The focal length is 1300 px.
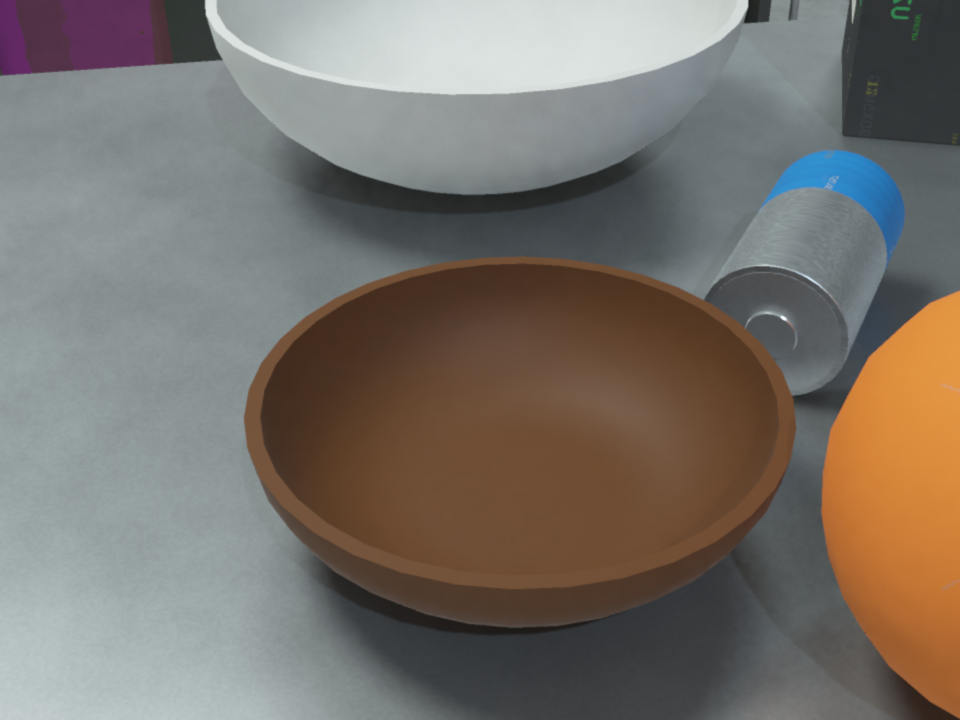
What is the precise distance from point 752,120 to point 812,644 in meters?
0.221

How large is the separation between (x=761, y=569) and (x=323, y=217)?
0.558 feet

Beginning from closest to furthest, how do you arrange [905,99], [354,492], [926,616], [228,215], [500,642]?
1. [926,616]
2. [500,642]
3. [354,492]
4. [228,215]
5. [905,99]

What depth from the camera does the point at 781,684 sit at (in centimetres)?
22.3

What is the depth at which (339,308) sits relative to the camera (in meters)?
0.270

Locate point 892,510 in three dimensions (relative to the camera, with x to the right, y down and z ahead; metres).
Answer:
(0.060, 0.022, 0.188)

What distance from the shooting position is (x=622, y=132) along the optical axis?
332mm

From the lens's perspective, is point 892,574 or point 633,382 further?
point 633,382

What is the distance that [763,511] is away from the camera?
0.730ft

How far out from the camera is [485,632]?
0.765ft

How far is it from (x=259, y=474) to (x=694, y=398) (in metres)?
0.093

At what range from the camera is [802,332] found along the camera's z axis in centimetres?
27.8

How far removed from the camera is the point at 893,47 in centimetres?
38.0

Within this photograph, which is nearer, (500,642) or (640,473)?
(500,642)

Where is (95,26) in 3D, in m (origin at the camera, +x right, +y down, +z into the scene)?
(-0.753, -0.653, 2.547)

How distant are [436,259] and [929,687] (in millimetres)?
182

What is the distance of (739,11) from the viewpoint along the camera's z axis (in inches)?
13.91
